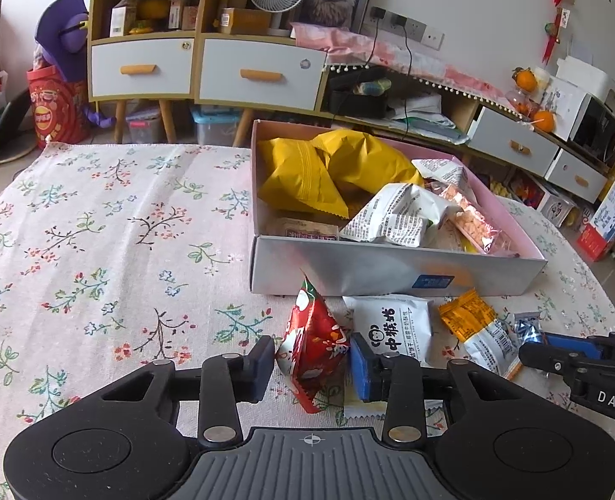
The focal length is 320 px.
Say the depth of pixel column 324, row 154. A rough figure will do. 25 cm.
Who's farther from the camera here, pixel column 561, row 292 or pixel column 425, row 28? Pixel column 425, row 28.
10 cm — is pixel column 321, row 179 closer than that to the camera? No.
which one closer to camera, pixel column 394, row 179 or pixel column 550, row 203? Pixel column 394, row 179.
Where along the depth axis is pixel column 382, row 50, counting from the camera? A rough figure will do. 84 cm.
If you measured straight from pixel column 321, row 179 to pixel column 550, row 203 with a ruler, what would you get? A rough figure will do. 147 cm.
